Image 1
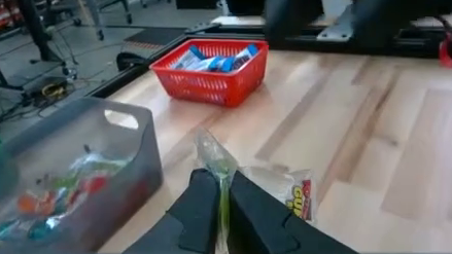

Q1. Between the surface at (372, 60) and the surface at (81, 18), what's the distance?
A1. 5.033 metres

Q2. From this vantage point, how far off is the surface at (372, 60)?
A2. 0.514 metres

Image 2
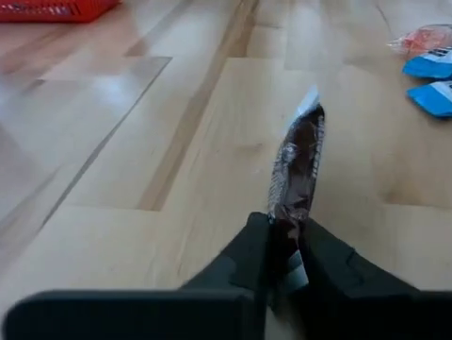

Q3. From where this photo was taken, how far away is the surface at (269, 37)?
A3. 0.262 metres

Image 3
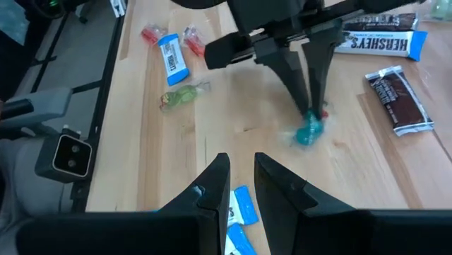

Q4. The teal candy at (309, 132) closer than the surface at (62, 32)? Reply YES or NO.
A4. YES

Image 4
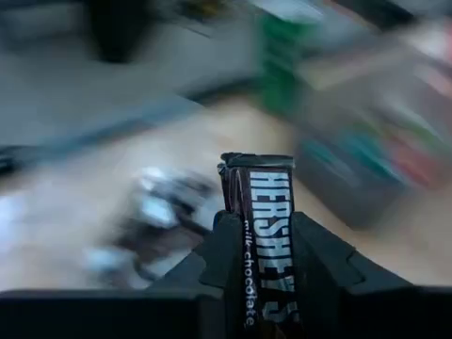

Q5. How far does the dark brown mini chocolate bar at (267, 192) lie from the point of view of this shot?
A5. 0.097 metres

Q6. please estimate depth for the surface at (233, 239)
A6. 0.081 metres

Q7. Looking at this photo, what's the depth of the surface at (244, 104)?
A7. 0.399 metres

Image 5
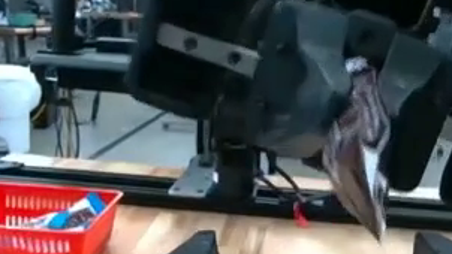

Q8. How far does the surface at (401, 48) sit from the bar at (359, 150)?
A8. 0.070 metres

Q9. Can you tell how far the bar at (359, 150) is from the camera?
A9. 0.126 metres

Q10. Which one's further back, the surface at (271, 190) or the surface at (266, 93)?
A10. The surface at (271, 190)

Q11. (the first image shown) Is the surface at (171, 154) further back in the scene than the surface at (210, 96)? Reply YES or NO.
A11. NO

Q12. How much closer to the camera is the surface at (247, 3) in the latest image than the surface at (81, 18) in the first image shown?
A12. 4.502 metres

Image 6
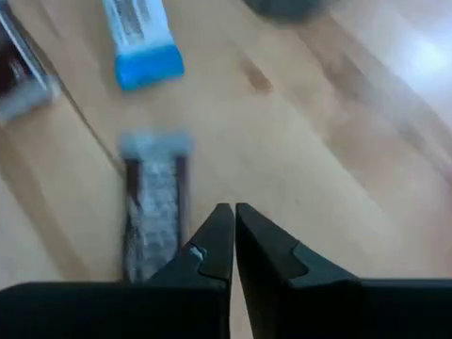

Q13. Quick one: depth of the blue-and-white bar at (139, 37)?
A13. 0.143 metres

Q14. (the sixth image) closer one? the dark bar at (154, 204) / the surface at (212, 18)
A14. The dark bar at (154, 204)

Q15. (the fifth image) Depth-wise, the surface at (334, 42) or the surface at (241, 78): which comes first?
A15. The surface at (334, 42)

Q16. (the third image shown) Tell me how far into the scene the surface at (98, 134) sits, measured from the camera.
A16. 0.316 metres

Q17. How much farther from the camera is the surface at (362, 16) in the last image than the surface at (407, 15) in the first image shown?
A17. 0.035 metres

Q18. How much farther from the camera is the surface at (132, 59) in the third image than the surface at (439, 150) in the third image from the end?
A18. 0.057 metres

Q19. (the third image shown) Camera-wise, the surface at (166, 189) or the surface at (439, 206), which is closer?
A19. The surface at (439, 206)

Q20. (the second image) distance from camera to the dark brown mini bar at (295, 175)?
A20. 0.094 metres

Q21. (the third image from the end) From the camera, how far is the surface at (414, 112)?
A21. 0.347 metres

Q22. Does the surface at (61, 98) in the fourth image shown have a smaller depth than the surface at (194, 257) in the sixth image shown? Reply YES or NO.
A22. NO

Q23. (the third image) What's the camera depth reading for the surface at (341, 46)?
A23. 0.255 metres

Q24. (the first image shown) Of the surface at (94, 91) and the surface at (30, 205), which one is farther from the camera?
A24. The surface at (94, 91)

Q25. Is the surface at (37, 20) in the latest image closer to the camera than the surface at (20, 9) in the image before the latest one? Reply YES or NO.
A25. YES

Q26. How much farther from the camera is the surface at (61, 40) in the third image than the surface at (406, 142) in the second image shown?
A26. 2.146 metres

